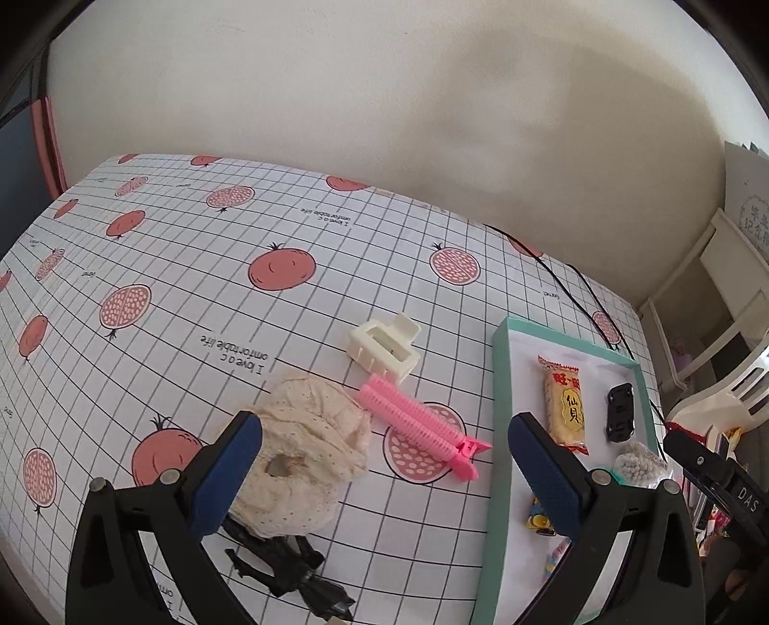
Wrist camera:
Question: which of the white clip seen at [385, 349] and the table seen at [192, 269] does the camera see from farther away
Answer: The table is farther.

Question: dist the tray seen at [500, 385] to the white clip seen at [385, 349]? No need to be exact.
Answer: That's roughly 11 centimetres.

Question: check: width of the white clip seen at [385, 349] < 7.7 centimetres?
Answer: Yes

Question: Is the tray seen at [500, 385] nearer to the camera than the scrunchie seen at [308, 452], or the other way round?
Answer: It's the scrunchie.

